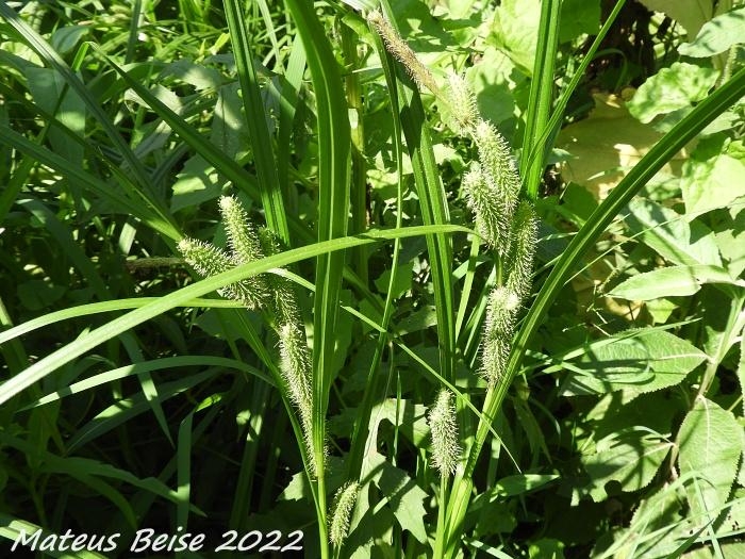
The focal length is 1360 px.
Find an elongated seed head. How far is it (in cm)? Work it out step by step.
Location: (523, 250)
Edge pixels: (519, 299), (527, 200)
Apparent size = sqrt((527 - 519)**2 + (299 - 200)**2) = 99 px
Physical size ~ 3.5 cm
Depth = focal length * physical size / apparent size = 1360 * 3.5 / 99 = 48.1 cm
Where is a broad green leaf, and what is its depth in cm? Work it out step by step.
Location: (633, 363)
Edge pixels: (568, 376), (705, 354)
Apparent size = sqrt((705 - 568)**2 + (376 - 354)**2) = 139 px
Physical size ~ 5.8 cm
Depth = focal length * physical size / apparent size = 1360 * 5.8 / 139 = 56.7 cm
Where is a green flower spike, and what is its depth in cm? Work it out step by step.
Location: (498, 181)
Edge pixels: (487, 122), (507, 252)
Apparent size = sqrt((507 - 487)**2 + (252 - 122)**2) = 132 px
Physical size ~ 4.4 cm
Depth = focal length * physical size / apparent size = 1360 * 4.4 / 132 = 45.3 cm
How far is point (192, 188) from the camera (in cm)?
56.1
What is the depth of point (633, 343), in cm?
57.1
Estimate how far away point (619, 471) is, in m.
0.587
